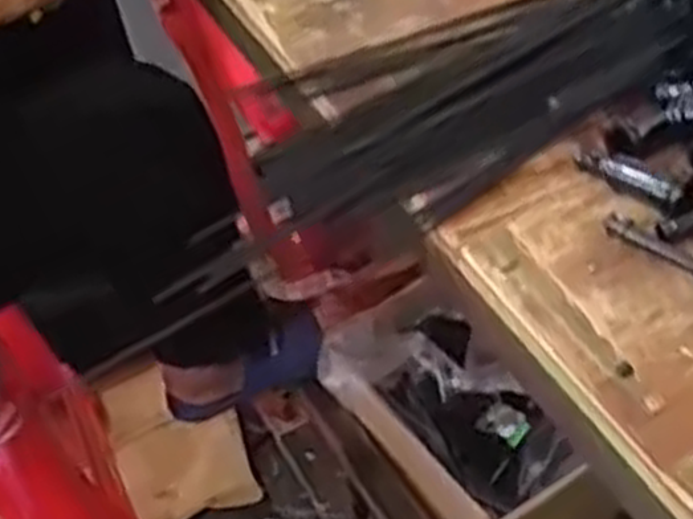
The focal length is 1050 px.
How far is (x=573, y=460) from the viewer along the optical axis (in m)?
1.024

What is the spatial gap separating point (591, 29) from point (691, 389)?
0.773ft

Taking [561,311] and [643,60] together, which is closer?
[561,311]

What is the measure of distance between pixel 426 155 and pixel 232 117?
0.611m

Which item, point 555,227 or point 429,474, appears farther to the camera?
point 429,474

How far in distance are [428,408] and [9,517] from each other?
1.465ft

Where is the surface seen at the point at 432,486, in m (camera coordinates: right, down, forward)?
(0.090, 0.238, 1.086)

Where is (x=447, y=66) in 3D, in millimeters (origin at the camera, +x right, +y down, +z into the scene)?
(60, -113, 628)

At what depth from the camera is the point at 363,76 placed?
0.635 meters

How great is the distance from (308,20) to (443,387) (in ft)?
1.770

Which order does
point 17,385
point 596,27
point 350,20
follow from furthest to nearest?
point 17,385 → point 350,20 → point 596,27

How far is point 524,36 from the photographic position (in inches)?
24.70

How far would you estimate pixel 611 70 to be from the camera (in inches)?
22.89

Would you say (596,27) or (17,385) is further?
(17,385)

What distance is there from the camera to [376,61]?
64.1 centimetres

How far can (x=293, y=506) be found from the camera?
1288mm

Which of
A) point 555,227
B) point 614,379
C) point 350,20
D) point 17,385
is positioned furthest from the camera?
point 17,385

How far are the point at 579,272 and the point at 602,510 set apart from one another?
26.60 inches

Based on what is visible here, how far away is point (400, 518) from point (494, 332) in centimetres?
22.0

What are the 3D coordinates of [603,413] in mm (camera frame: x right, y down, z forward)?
(115, 69, 461)

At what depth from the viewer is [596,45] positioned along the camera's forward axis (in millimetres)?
592

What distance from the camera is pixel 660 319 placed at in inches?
19.20

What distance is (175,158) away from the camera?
935 mm
